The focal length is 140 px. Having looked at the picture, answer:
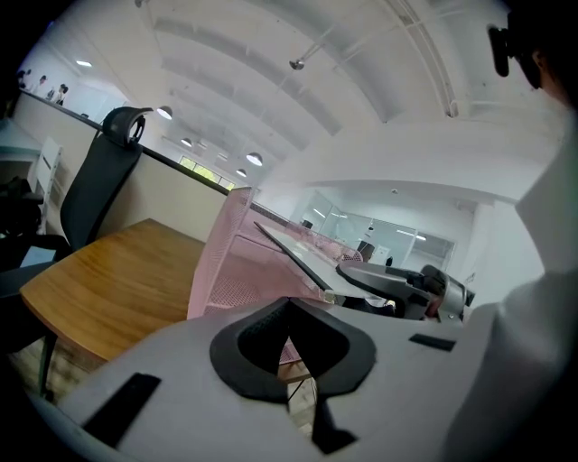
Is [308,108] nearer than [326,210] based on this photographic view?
Yes

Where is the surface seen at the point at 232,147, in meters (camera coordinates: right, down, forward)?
(-2.139, -3.128, 4.424)

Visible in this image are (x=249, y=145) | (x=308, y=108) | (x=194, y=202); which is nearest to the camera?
(x=194, y=202)

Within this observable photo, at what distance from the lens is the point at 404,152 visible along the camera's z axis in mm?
1386

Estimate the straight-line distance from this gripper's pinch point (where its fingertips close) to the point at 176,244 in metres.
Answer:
0.558

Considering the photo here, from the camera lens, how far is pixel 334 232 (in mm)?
4296

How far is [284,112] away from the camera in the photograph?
2754 mm

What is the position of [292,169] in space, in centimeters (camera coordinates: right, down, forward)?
(7.4, -189.7, 396.9)

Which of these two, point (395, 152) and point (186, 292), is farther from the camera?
point (395, 152)

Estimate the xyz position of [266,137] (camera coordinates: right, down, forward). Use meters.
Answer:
(-0.719, -2.942, 3.774)

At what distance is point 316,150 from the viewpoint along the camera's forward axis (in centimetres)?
326.9

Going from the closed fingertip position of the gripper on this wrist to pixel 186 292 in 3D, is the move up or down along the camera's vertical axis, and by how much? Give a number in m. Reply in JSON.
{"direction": "down", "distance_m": 0.101}

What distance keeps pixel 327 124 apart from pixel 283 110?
114.2cm

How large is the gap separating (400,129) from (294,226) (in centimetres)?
254.7

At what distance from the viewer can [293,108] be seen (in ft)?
8.420

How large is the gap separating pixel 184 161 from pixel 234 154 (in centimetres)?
208.2

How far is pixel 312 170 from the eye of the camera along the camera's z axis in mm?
3095

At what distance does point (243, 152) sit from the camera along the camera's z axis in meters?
4.596

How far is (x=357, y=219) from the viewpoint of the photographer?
12.498 ft

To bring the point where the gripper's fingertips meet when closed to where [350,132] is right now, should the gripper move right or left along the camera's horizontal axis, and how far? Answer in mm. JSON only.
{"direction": "right", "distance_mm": 1308}

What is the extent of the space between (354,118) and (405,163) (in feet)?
5.580

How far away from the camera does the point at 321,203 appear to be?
405.6 centimetres

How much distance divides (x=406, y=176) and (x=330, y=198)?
2880mm

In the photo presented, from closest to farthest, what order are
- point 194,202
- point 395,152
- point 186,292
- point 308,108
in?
point 186,292 < point 194,202 < point 395,152 < point 308,108

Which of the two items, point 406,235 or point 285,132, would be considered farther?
point 285,132

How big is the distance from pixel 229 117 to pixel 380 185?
4.430 metres

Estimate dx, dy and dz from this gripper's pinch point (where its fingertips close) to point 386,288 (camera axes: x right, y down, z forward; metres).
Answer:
(0.090, 0.005, 0.005)
